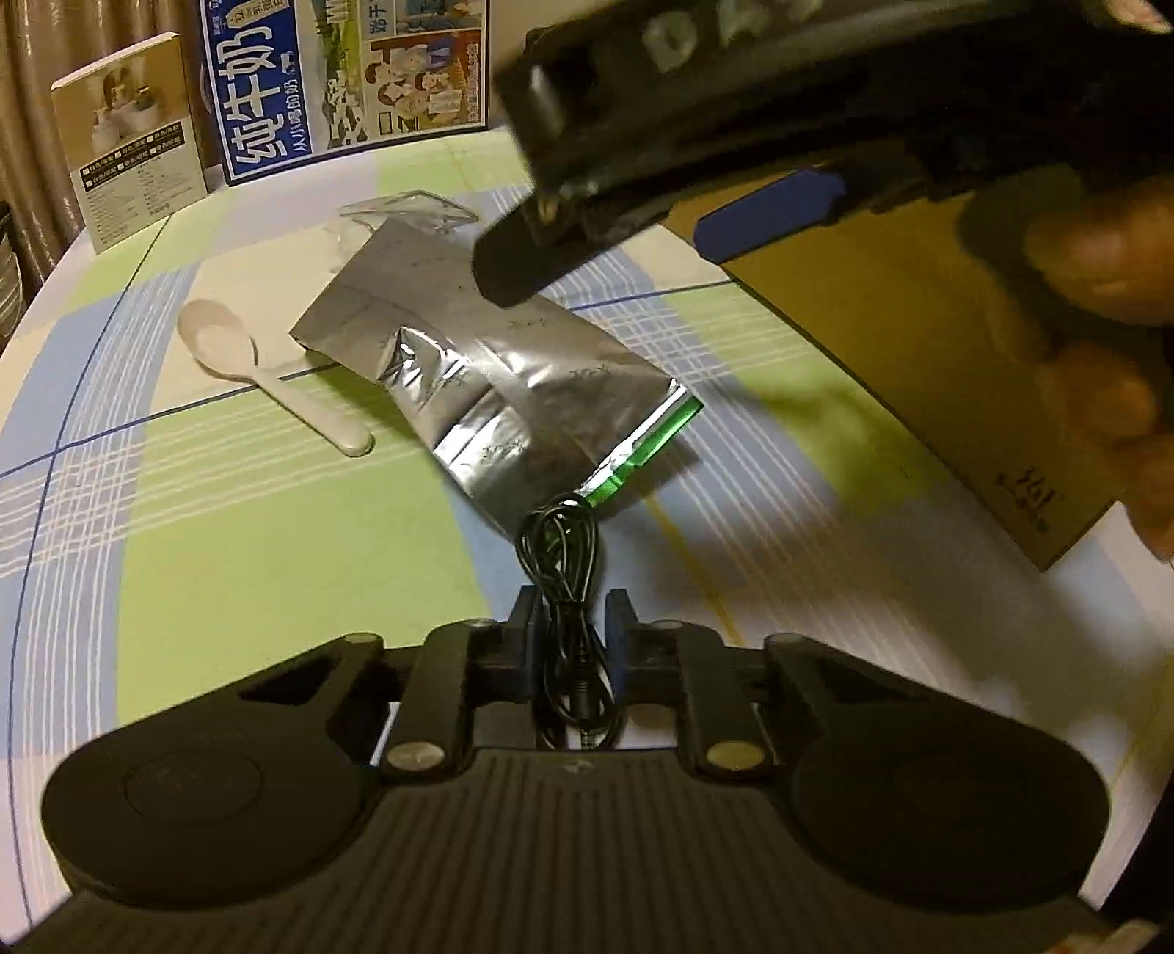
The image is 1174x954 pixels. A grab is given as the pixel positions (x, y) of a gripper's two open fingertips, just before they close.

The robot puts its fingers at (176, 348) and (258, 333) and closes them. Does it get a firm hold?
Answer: No

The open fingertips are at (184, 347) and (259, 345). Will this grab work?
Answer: No

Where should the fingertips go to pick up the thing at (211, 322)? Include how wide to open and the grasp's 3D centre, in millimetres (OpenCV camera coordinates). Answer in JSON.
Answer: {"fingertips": [[175, 369], [256, 316]], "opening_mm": 56, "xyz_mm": [-196, -68, 246]}

